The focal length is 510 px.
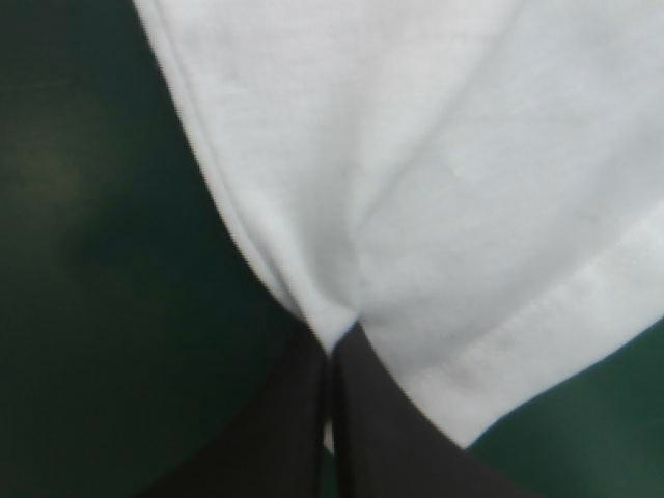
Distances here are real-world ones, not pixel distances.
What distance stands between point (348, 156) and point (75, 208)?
0.169ft

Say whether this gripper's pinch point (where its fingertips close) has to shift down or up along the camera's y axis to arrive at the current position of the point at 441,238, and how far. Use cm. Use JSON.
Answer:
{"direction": "up", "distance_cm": 2.8}

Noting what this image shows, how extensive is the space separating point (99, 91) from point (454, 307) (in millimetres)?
82

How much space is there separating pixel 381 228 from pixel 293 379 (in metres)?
0.035

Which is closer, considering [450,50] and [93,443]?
[450,50]

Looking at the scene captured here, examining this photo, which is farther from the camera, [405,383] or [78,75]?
[405,383]

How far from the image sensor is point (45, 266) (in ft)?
0.327

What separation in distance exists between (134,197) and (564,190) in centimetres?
8.6

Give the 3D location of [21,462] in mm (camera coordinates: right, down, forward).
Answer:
(-70, 55, 119)

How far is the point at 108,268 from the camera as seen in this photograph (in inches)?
3.97

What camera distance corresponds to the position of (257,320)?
108mm

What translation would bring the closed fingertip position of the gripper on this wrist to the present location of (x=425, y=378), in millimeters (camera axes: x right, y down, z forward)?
(21, 5, 1)

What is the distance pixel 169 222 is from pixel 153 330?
0.99 inches

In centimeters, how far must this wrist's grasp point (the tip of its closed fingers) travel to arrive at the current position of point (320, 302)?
2.2

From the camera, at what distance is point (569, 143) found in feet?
0.342

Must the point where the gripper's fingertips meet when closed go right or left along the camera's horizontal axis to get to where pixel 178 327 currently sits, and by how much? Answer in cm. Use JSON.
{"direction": "left", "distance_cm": 3.3}

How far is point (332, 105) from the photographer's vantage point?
94 mm

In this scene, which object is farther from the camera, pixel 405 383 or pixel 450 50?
pixel 405 383

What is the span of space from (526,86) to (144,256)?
8.1 cm

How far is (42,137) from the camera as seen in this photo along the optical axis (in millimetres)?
90

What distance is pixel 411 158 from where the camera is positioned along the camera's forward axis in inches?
3.91

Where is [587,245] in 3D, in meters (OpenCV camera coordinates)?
(0.057, 0.005, 0.114)

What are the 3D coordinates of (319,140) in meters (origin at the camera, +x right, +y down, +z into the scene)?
(-0.002, -0.015, 0.095)

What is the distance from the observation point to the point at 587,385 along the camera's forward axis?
4.87 inches

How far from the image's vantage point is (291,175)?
96 millimetres
